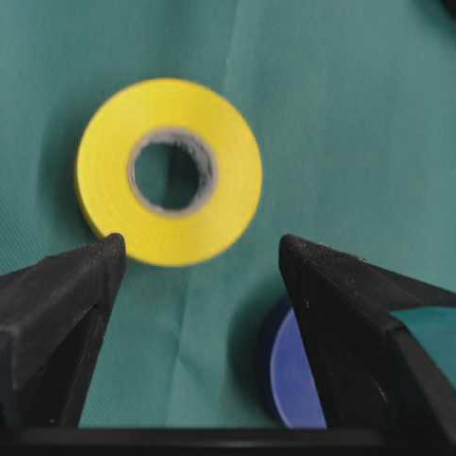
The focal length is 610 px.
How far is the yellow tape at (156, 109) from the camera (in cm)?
23.8
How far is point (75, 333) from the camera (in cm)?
13.9
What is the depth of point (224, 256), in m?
0.258
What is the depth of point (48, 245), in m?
0.239
